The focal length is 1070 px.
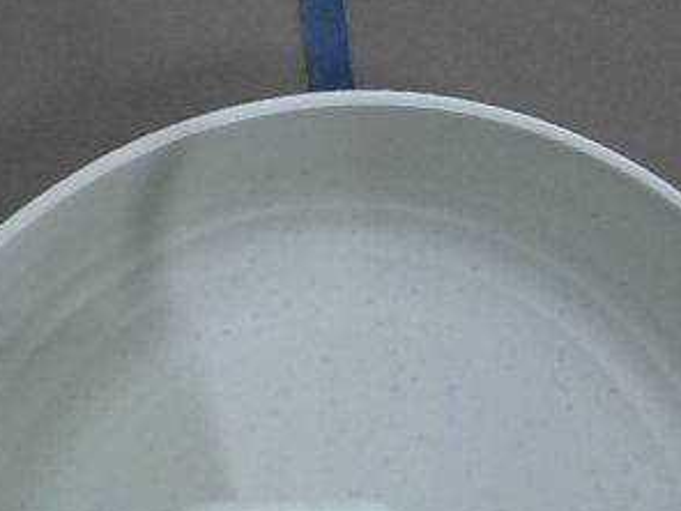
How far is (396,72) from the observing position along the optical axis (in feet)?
0.73

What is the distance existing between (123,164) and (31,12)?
4.9cm

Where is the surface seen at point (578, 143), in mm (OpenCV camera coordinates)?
(43, -21, 202)

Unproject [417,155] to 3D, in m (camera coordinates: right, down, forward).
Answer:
(0.014, -0.019, 0.203)

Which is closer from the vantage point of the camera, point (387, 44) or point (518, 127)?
point (518, 127)

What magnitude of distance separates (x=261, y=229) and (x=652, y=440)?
0.293ft

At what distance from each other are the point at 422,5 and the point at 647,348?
82 mm

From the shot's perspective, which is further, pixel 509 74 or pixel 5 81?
pixel 509 74

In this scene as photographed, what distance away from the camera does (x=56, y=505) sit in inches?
7.68

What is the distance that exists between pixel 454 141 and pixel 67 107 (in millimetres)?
75

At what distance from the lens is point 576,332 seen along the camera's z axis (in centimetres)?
22.2

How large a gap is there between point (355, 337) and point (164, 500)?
4.8 cm

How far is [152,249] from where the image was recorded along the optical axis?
196 mm

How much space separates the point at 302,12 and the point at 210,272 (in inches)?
2.29

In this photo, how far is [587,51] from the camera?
0.23 meters

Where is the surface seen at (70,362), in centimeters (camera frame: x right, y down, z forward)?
(-5.0, 2.0, 19.5)

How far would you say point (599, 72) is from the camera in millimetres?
235

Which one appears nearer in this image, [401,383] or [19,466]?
[19,466]

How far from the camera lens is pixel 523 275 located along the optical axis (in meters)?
0.22

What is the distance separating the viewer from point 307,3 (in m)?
0.22

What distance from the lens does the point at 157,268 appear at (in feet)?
0.65
